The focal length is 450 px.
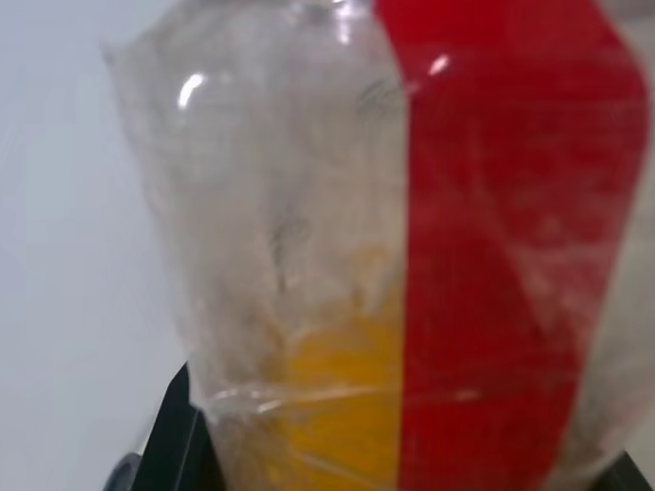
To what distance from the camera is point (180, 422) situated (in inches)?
2.55

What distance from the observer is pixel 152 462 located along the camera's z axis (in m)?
0.061

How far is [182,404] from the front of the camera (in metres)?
0.067

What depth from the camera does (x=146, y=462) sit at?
0.061 meters
